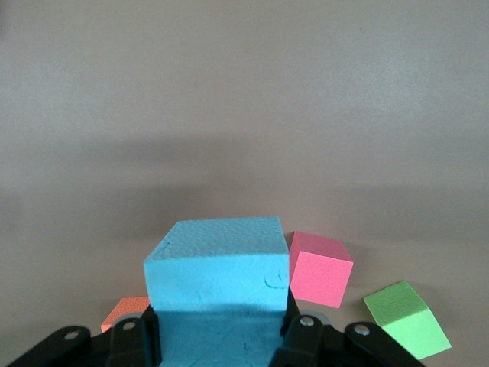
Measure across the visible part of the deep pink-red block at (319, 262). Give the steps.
Real size ≈ 7.7 cm
Edge pixels: (310, 302), (325, 238)
Size in pixels = √((325 − 310)² + (302 − 238)²) = 66 px
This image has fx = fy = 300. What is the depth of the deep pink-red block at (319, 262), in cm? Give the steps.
Distance from the camera = focal length × real size ÷ size in pixels = 300 × 7.7 ÷ 66 = 35.0 cm
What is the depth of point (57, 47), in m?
0.347
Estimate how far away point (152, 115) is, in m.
0.357
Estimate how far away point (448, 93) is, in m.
0.326
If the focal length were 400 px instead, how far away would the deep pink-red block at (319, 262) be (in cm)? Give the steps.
Distance from the camera = focal length × real size ÷ size in pixels = 400 × 7.7 ÷ 66 = 46.7 cm
